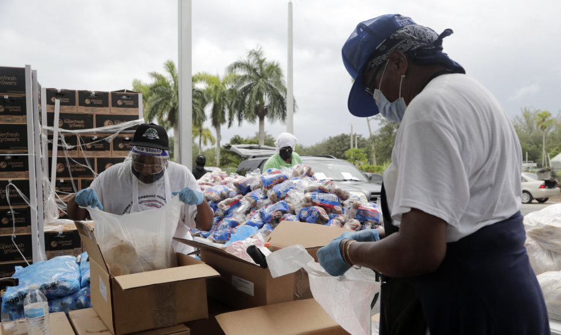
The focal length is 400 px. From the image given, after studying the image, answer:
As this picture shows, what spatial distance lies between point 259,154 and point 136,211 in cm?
644

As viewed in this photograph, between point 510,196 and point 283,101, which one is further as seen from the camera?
point 283,101

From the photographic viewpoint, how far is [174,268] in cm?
187

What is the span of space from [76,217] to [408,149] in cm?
259

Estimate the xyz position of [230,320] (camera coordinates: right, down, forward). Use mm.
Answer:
(-221, 678, 1755)

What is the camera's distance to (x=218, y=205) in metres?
6.44

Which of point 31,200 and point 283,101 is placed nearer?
point 31,200

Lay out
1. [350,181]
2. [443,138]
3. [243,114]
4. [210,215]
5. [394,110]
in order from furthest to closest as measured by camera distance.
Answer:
[243,114] → [350,181] → [210,215] → [394,110] → [443,138]

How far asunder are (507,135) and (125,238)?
1.76 meters

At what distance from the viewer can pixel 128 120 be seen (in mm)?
6633

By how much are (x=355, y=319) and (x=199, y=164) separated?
815 centimetres

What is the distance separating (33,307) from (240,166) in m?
6.86

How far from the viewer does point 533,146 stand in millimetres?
51594

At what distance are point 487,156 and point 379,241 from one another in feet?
1.26

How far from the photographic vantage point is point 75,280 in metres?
2.83

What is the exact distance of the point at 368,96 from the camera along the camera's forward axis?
1683 mm

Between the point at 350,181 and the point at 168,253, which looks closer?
the point at 168,253

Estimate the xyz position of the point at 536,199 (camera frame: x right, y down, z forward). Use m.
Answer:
(11.87, 1.49, 18.42)

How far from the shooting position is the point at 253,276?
198 cm

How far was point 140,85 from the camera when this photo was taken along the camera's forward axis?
35719 mm

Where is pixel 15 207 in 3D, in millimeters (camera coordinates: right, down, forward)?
(-3374, 511, 5055)

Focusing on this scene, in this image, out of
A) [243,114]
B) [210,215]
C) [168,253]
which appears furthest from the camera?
[243,114]

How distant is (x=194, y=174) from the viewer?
941 centimetres
